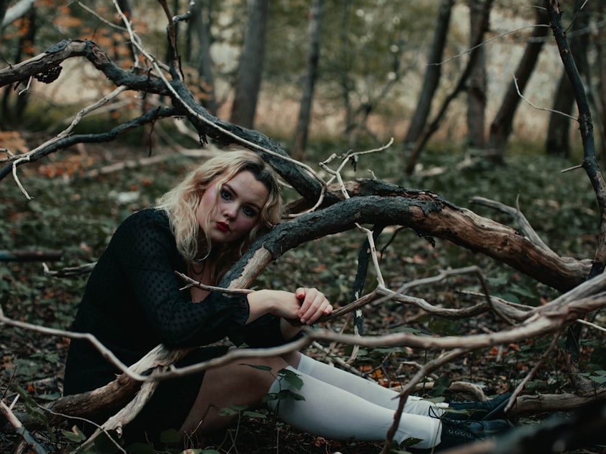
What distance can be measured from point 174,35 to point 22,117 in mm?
9178

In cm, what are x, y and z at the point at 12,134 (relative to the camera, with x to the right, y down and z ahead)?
(-290, -92, 588)

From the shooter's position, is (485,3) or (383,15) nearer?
(485,3)

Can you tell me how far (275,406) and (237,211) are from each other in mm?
750

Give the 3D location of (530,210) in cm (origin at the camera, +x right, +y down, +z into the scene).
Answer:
(222, -16, 570)

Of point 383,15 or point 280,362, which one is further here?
point 383,15

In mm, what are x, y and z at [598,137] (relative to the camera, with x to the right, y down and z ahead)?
(5612, -1699, 11088)

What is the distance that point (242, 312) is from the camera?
6.44ft

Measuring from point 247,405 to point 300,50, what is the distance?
1527 cm

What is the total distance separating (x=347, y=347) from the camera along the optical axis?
275 cm

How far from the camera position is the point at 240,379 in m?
2.12

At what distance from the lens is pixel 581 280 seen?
97.3 inches

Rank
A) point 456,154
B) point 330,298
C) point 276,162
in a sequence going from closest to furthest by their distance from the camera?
point 276,162 < point 330,298 < point 456,154

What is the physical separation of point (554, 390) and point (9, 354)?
9.02 ft

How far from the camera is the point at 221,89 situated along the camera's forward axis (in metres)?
21.5

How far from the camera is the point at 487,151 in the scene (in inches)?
283

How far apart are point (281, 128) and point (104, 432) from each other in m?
14.5

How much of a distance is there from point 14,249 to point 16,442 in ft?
9.11

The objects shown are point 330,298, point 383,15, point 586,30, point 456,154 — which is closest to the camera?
point 330,298

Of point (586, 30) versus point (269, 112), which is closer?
point (586, 30)

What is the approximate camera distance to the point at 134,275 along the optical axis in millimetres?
2062

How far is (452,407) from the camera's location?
2.32 meters

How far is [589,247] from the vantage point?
4674 mm
